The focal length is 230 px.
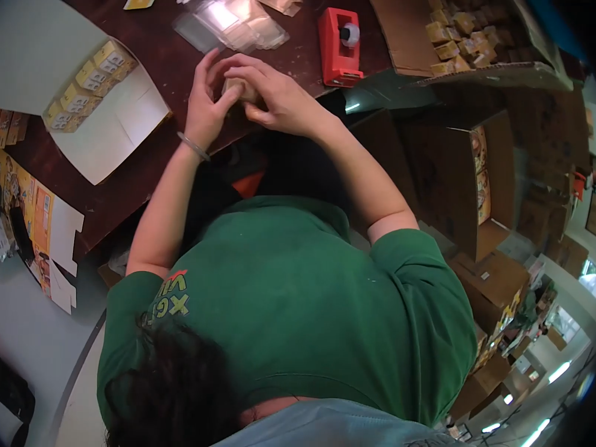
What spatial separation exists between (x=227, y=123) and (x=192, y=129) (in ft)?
0.40

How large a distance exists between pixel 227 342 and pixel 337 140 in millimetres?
279

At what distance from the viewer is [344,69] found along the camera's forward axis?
310mm

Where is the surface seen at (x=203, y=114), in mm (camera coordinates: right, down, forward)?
(-125, -148, 266)

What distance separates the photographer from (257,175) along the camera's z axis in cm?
55.8

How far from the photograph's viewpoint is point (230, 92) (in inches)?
10.28

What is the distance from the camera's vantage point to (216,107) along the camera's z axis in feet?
0.86

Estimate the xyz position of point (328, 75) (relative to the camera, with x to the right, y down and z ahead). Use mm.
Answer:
(61, -262, 344)

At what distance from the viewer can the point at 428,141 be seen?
2.016 ft

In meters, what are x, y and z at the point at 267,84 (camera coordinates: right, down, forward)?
(-0.035, -0.174, 0.247)

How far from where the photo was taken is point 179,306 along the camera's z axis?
195 millimetres

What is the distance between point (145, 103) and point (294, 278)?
0.39 metres

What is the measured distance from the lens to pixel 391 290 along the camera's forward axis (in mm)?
210

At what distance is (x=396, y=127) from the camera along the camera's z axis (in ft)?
2.09

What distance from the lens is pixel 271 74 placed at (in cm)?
25.2
